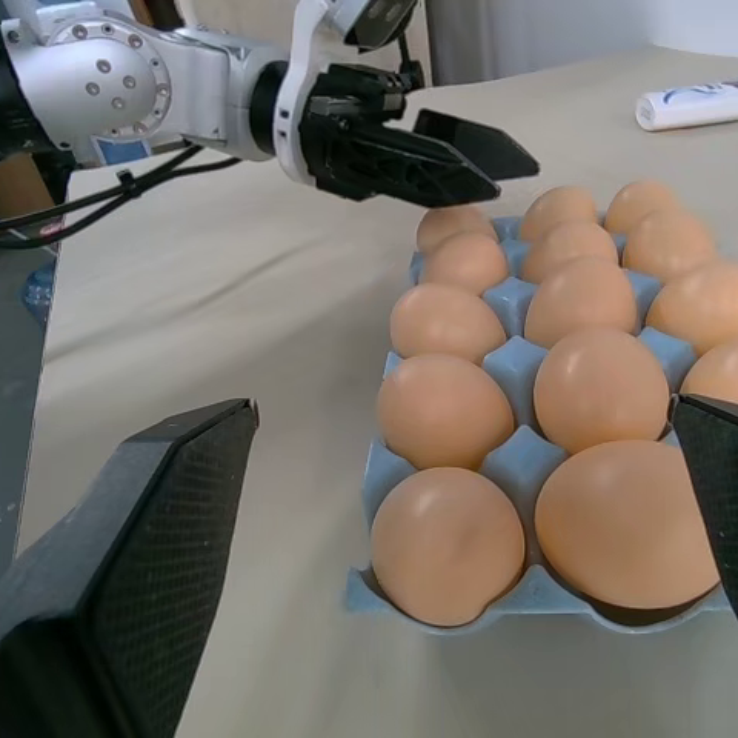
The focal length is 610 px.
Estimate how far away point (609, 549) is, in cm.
15.1
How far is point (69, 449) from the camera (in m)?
0.272
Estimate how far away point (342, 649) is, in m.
0.174
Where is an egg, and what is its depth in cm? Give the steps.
Pixel: (449, 545)
Endpoints: (387, 594), (504, 493)
Span in pixels = √((504 - 387)² + (594 - 493)²) = 155 px
Actual span ≈ 4.0 cm
Distance from the camera = focal length · actual span / span in pixels = 610 · 4.0 / 155 = 15.7 cm
